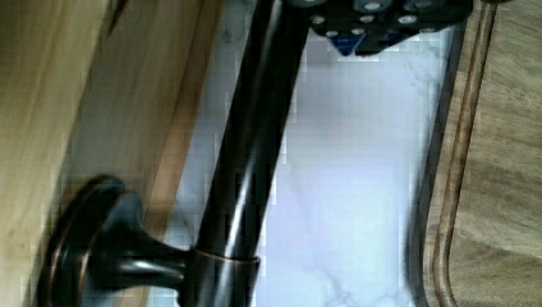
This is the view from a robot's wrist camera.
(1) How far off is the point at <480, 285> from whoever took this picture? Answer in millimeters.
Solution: 206 millimeters
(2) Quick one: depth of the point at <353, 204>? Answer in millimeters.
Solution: 224 millimeters
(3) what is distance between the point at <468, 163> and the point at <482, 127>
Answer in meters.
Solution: 0.021 meters
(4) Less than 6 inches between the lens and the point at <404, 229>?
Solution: no
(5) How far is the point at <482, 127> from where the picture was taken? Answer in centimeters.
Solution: 21.5 centimeters
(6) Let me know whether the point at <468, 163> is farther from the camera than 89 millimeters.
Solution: yes
